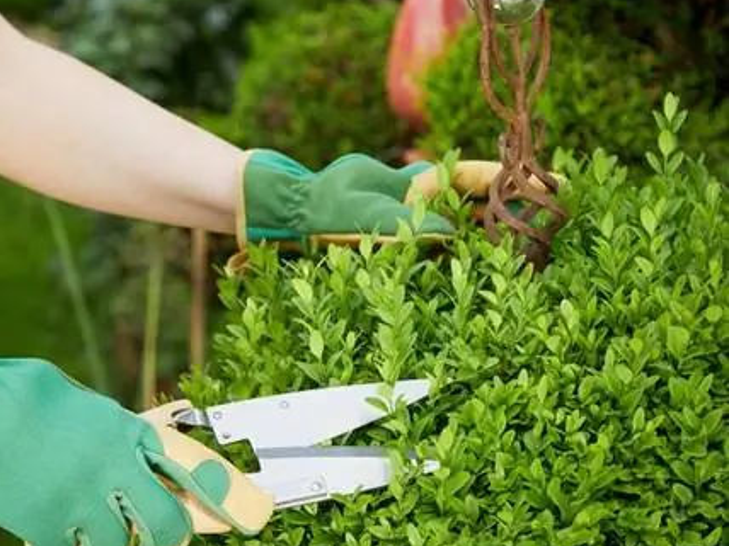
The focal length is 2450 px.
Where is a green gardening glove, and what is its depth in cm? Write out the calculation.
Pixel: (327, 201)
Edges: (241, 199), (452, 225)
Size in pixels = sqrt((452 - 241)^2 + (225 - 199)^2) = 213 px
Physical size: about 16.8 cm
Depth = focal length * physical size / size in pixels = 2450 * 16.8 / 213 = 193.2 cm
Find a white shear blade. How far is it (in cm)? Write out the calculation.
Pixel: (305, 414)
Edges: (213, 431), (428, 392)
Size in pixels = sqrt((428 - 213)^2 + (431 - 392)^2) = 219 px
Physical size: about 14.8 cm
Depth = focal length * physical size / size in pixels = 2450 * 14.8 / 219 = 165.6 cm
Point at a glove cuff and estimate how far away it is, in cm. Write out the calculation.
Pixel: (271, 198)
Edges: (266, 240), (276, 152)
Size in pixels = sqrt((276 - 266)^2 + (240 - 152)^2) = 89 px
Physical size: about 7.0 cm
Depth = focal length * physical size / size in pixels = 2450 * 7.0 / 89 = 192.7 cm
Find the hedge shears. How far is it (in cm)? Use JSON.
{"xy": [271, 444], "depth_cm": 166.8}
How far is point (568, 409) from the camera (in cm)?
166.0
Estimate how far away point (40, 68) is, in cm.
196.9
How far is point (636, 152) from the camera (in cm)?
242.8
